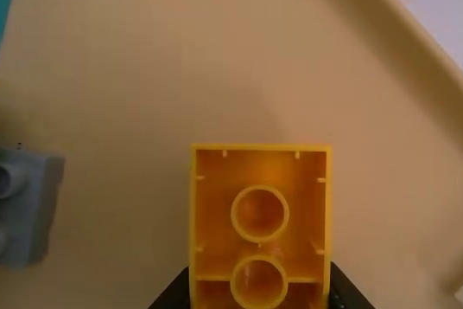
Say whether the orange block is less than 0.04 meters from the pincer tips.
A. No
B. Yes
B
